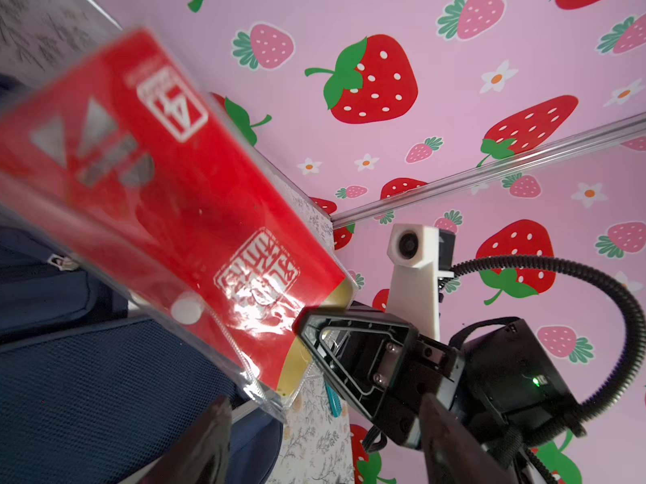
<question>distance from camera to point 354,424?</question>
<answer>about 73.6 centimeters</answer>
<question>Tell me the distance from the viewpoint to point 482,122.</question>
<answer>about 61.5 centimeters</answer>
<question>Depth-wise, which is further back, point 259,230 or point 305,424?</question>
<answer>point 305,424</answer>
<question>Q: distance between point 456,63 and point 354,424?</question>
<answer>about 82.8 centimeters</answer>
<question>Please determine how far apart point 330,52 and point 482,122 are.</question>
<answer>about 38.2 centimeters</answer>
